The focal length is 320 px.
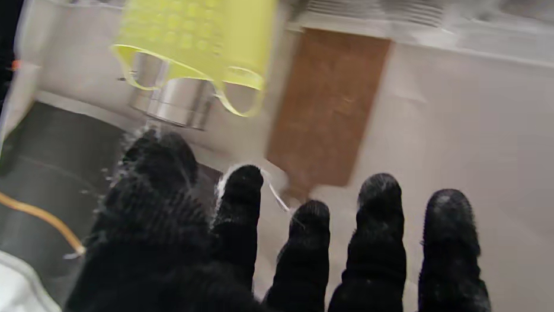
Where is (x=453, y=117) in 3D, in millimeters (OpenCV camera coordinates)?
(243, -53, 438)

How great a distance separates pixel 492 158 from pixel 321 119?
0.245 meters

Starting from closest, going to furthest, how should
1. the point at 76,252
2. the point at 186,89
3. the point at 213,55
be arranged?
the point at 213,55 → the point at 186,89 → the point at 76,252

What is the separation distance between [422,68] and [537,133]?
0.164 meters

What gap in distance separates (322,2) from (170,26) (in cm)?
27.5

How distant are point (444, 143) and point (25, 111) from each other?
3.753ft

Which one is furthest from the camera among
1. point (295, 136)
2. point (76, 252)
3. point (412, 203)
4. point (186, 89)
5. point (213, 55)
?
point (76, 252)

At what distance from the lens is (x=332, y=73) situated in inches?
20.47

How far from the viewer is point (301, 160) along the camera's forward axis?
542 millimetres

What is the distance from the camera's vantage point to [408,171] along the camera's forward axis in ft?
1.515

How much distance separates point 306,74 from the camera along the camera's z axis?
0.543 m

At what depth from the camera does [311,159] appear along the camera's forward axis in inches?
21.00

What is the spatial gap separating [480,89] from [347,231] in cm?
27.2

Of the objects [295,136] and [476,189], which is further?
[295,136]

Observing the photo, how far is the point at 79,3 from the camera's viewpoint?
0.907m

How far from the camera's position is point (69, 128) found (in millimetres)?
884

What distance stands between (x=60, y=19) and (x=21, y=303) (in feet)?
2.737

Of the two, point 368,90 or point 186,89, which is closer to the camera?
point 368,90

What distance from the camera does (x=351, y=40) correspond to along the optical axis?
50.6cm

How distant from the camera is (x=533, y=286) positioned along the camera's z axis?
15.28 inches

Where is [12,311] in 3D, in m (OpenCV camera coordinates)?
(-0.782, 0.458, 0.970)

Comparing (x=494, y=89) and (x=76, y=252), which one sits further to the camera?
(x=76, y=252)

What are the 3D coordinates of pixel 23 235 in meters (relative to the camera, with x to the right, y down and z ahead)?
(-0.740, 0.232, 0.957)
